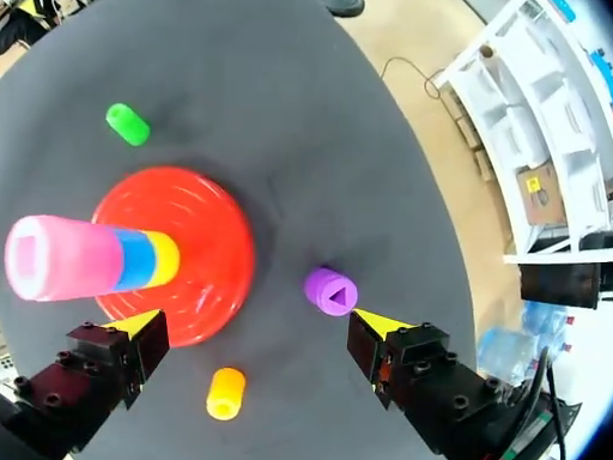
[request] Give the 3D distance separating the spot at pixel (x=293, y=165) and the spot at pixel (x=401, y=314).
[reply] About 191 mm
[request] Does the spot at pixel (x=261, y=218) sit beyond the 540 mm mark from the camera? Answer yes or no.
[reply] No
[request] Give me the range from the camera to the spot at pixel (x=269, y=125).
[reply] About 241 mm
[request] I need to know which of the spot at pixel (x=401, y=314) and the spot at pixel (x=219, y=207) is farther from the camera.
[reply] The spot at pixel (x=401, y=314)
[request] Does the gap between the lens and the spot at pixel (x=343, y=436) exceed 400 mm? Answer yes or no.
[reply] No
